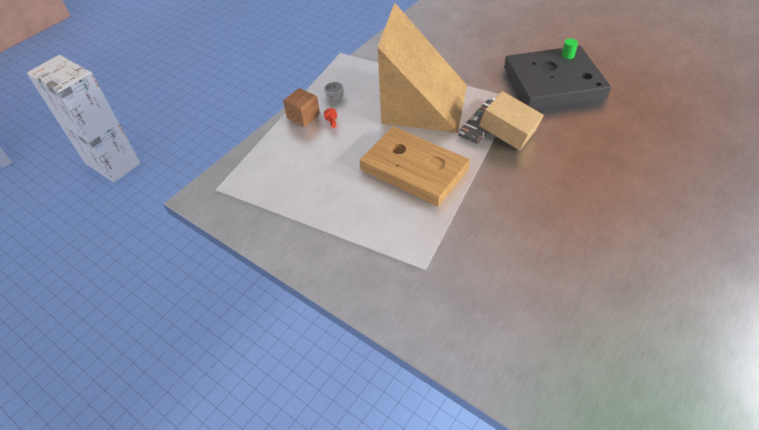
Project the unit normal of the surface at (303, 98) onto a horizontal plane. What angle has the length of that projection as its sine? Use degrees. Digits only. 1
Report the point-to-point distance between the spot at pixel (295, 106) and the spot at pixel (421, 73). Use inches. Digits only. 8.8
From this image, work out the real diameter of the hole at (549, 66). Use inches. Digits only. 1.2
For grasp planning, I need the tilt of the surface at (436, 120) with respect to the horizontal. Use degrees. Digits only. 90
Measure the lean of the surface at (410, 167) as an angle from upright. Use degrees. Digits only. 90
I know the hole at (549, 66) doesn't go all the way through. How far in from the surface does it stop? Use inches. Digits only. 0.2
